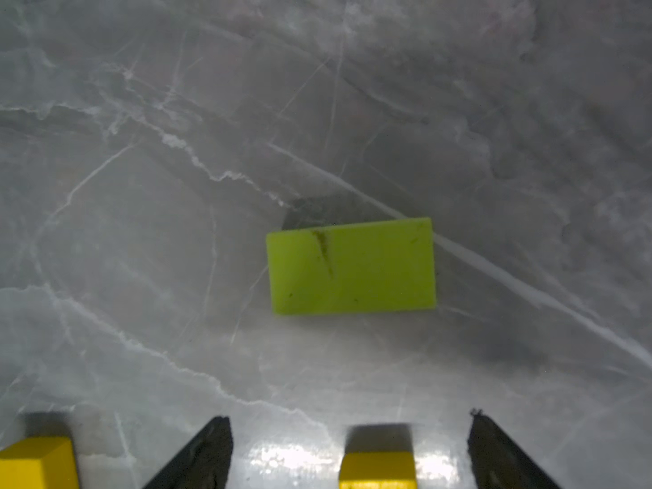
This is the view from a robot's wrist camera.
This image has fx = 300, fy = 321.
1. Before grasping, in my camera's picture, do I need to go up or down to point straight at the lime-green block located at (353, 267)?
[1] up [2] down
[1]
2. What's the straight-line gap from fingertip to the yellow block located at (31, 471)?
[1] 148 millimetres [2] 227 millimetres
[1]
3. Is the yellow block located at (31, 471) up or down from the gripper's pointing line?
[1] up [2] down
[2]
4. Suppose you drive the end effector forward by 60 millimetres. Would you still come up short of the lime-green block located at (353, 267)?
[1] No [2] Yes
[1]
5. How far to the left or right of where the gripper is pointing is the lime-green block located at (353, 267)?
Right 5 millimetres.
